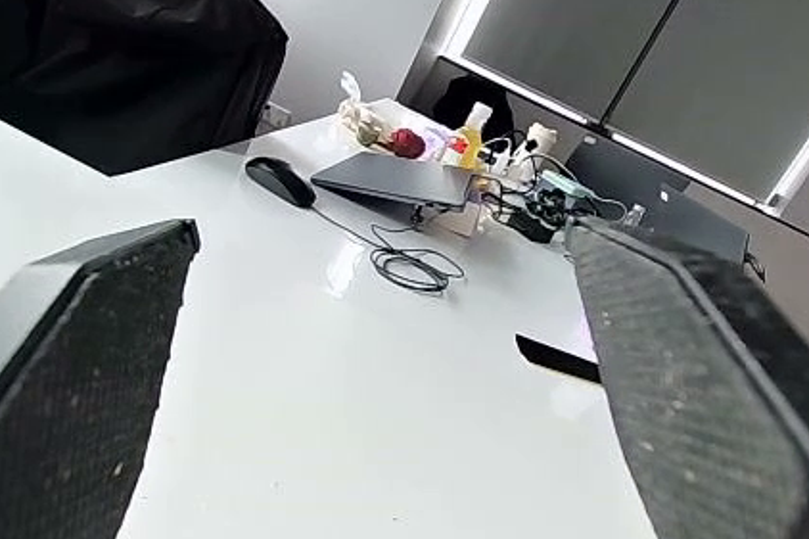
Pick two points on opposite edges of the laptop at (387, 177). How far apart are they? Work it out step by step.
True size ≈ 22.9 cm
Opposite edges: (328, 168), (468, 191)
Apparent size = √((468 − 328)² + (191 − 168)²) = 142 px
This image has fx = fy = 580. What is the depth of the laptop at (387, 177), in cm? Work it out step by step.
Depth = focal length × true size / apparent size = 580 × 22.9 / 142 = 93.5 cm
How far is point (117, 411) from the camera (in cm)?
7.5
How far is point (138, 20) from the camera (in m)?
0.723
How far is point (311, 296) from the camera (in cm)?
55.5
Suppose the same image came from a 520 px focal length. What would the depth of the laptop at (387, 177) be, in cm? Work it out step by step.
Depth = focal length × true size / apparent size = 520 × 22.9 / 142 = 83.9 cm
